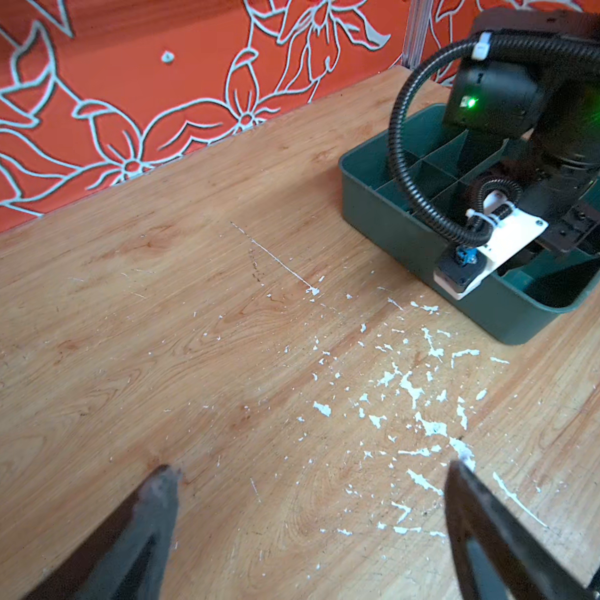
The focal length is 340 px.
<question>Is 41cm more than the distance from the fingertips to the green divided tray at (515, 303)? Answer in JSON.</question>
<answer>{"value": true}</answer>
